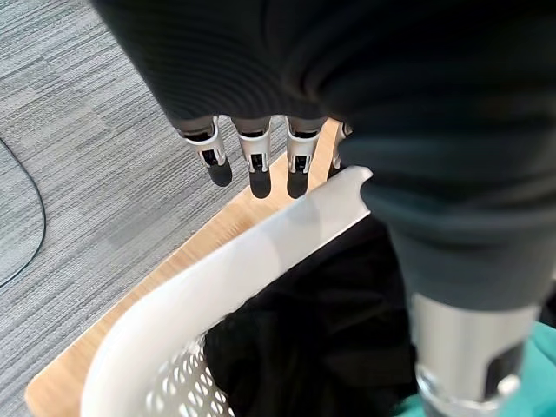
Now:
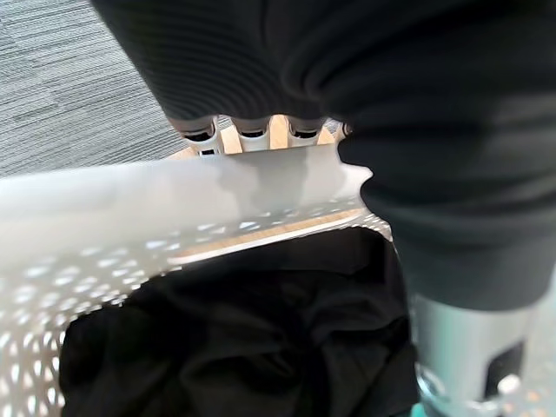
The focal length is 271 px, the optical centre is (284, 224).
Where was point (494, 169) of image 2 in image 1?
on the gripper
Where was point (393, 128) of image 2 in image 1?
on the gripper
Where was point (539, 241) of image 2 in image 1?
on the gripper
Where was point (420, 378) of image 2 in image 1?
on the gripper
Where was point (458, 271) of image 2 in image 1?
on the gripper
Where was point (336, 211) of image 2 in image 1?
hidden
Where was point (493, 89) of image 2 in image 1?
on the gripper
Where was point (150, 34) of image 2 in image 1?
on the gripper
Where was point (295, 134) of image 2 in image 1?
on the gripper
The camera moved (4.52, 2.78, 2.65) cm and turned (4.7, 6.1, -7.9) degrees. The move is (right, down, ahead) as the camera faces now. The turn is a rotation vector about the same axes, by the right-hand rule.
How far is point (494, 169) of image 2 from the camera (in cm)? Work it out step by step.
Match in image 1: it moves with the camera, so can't triangulate
Depth by eye: about 4.2 cm
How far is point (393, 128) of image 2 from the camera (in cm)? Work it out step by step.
Match in image 1: it moves with the camera, so can't triangulate
Depth by eye: about 4.9 cm
